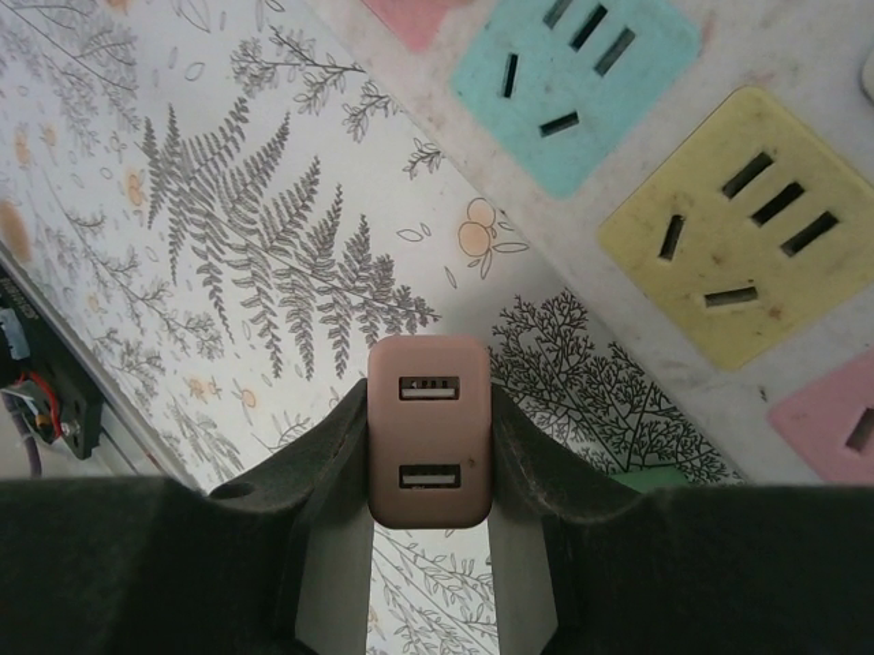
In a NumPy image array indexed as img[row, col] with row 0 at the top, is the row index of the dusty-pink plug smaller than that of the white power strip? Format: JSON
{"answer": "no"}

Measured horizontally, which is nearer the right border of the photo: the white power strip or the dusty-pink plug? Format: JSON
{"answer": "the white power strip"}

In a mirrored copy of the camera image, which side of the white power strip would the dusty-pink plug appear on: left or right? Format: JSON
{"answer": "right"}

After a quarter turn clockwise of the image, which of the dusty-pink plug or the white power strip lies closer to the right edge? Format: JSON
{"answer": "the white power strip"}

